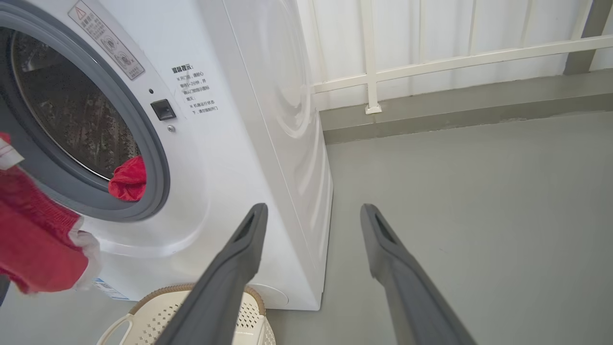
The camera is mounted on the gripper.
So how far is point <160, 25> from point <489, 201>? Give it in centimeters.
82.5
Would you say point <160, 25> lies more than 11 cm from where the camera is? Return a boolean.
True
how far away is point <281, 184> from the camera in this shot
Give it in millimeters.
346
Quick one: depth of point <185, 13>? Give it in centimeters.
19.4
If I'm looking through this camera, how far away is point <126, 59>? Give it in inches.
9.6
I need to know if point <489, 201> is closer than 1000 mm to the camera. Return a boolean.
True
